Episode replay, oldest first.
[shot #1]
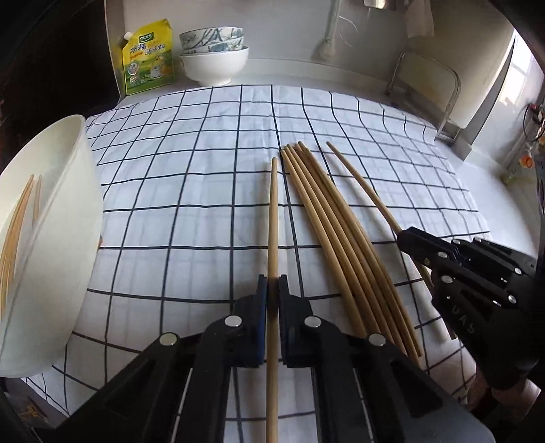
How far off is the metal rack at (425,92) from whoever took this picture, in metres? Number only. 0.290
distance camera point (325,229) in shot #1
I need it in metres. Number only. 0.158
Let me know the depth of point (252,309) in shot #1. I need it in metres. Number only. 0.087
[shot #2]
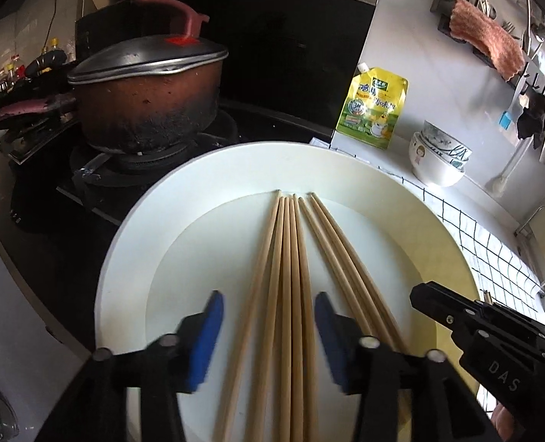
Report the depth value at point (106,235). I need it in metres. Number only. 0.205
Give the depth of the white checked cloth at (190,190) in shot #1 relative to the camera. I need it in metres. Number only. 0.173
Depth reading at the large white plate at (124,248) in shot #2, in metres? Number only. 0.121
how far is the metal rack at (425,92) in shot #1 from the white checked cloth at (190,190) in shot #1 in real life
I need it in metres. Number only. 0.504
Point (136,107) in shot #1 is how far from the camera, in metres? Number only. 0.253
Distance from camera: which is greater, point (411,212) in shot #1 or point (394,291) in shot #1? point (411,212) in shot #1
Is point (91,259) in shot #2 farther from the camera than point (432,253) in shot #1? Yes
